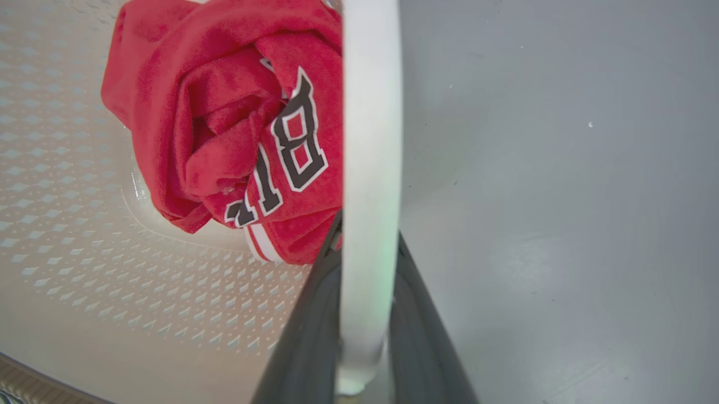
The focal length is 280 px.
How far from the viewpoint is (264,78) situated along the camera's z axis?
0.152 m

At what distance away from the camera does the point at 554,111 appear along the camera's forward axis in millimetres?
228

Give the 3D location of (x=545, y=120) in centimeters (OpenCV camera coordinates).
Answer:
(16.1, -6.6, 23.1)

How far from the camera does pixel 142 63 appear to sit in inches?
5.73

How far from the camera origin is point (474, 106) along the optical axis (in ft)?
0.788

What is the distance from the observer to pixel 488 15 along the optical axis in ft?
0.722

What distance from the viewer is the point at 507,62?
0.742ft

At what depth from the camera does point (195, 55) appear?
14.0 centimetres

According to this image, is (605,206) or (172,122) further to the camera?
(605,206)

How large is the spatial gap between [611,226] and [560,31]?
17.4 cm

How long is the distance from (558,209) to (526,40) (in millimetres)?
147

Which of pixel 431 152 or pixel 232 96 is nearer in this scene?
pixel 232 96

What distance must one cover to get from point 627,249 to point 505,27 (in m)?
0.225

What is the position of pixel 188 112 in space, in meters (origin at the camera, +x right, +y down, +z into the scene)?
(-0.091, -0.046, 0.148)

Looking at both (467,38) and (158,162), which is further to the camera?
(467,38)

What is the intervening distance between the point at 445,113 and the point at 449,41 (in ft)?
0.193

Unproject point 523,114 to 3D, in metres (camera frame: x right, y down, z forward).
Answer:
(0.143, -0.072, 0.234)

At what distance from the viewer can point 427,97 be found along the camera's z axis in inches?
9.67

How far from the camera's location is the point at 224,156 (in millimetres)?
147

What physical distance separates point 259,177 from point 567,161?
25.1cm

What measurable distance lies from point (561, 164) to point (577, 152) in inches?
0.60
